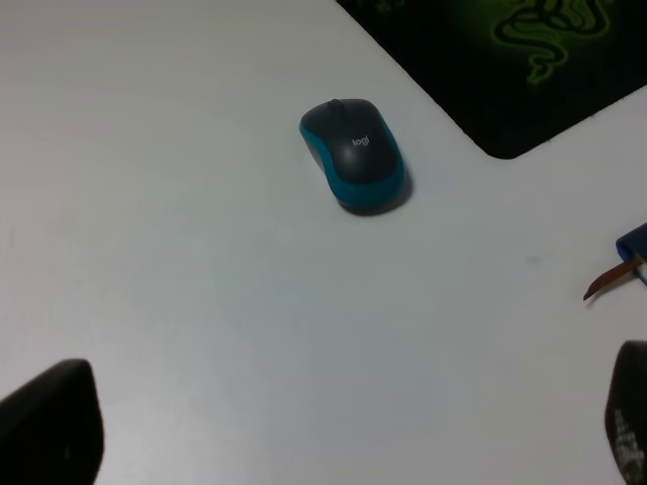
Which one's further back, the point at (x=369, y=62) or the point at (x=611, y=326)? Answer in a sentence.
It would be the point at (x=369, y=62).
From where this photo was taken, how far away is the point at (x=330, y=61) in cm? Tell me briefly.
Close to 50.8 centimetres.
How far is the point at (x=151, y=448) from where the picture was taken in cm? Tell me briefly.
Roughly 34.6 centimetres from the viewpoint.
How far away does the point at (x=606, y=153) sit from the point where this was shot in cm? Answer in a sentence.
The camera is 44.8 centimetres from the point at (x=606, y=153).
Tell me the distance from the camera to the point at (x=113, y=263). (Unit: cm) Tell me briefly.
About 41.1 centimetres.
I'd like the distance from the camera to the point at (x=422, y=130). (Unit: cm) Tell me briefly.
46.5 centimetres from the camera.
